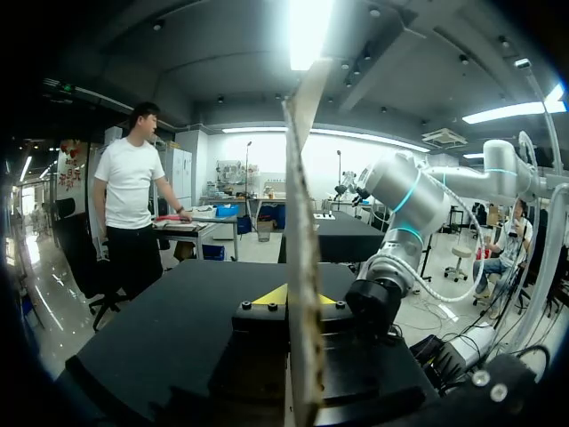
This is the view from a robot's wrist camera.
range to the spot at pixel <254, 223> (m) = 4.27
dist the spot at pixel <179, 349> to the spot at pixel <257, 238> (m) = 3.53
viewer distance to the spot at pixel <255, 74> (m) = 2.78
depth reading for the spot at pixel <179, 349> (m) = 0.26
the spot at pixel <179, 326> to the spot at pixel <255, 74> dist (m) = 3.97
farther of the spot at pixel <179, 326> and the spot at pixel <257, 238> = spot at pixel <257, 238>
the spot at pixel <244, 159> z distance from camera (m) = 4.53
